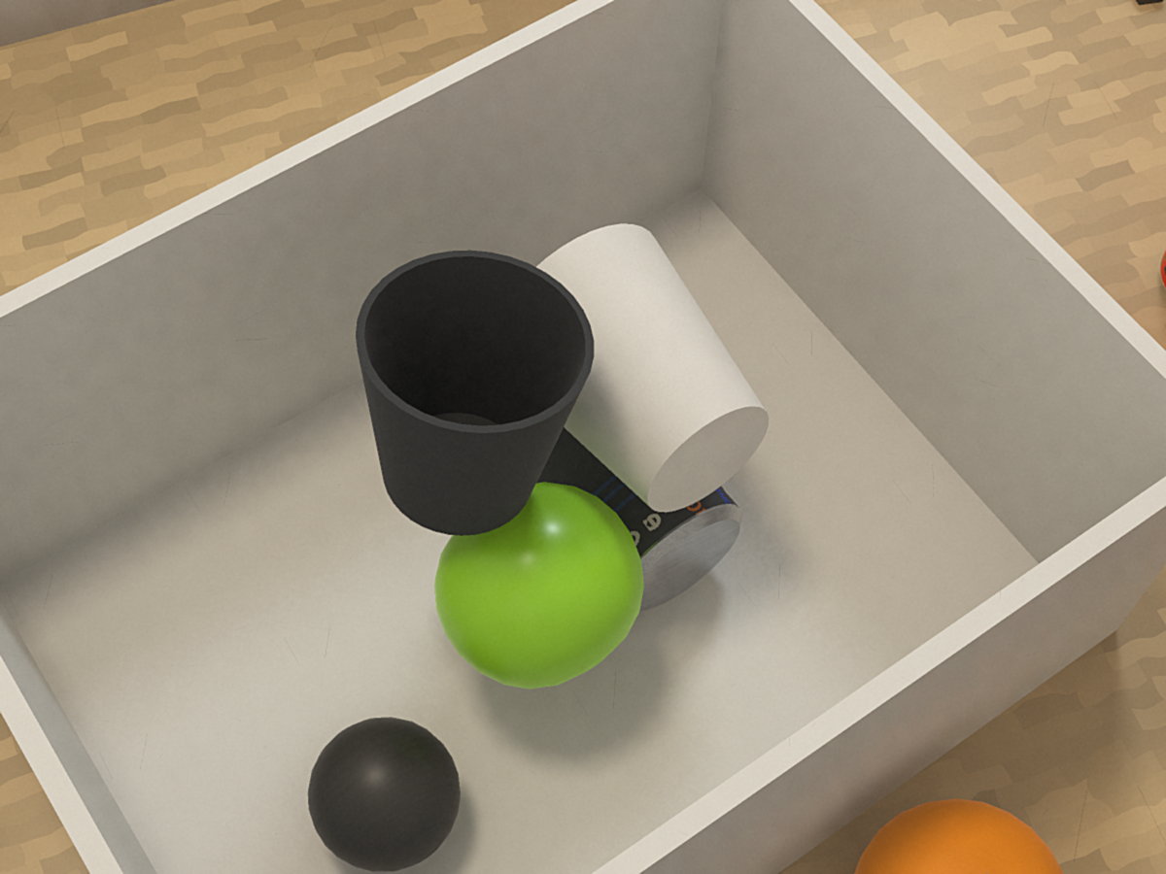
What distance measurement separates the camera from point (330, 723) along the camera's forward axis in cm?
71.0

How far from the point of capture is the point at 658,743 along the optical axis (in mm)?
707

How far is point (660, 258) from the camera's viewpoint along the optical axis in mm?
665

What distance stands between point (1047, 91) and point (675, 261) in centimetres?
22.6

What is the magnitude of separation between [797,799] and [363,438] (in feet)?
0.947

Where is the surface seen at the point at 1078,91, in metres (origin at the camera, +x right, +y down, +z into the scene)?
(0.258, -0.180, 0.883)

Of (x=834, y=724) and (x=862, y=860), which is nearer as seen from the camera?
(x=834, y=724)

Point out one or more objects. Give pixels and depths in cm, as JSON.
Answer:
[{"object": "ball", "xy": [384, 794], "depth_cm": 63.7}]

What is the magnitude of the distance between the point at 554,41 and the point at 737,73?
10.8 centimetres

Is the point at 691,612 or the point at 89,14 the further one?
the point at 89,14

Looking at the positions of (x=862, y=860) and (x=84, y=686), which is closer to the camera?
(x=862, y=860)

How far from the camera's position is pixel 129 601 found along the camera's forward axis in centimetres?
73.6

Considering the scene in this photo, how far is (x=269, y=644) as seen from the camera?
727 millimetres

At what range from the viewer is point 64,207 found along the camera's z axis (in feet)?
2.758

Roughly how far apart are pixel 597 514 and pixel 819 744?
0.148 m

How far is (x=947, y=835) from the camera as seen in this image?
2.037 ft

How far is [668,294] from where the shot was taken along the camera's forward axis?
65.0 cm

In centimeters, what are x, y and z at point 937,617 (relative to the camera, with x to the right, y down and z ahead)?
(15.4, 7.8, 73.6)
